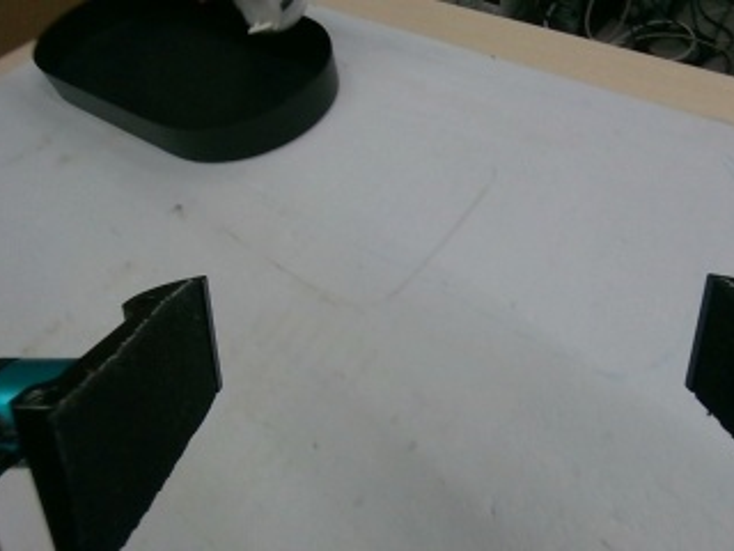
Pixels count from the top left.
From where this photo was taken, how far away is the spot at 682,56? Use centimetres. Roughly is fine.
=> Approximately 131 centimetres.
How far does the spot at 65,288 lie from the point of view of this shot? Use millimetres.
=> The depth is 313 millimetres.
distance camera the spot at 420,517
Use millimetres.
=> Maybe 203 millimetres.
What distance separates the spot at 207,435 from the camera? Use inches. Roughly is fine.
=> Depth: 9 inches.
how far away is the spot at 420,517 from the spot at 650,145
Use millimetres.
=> approx 260 millimetres
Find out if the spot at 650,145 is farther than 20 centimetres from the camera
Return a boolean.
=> True
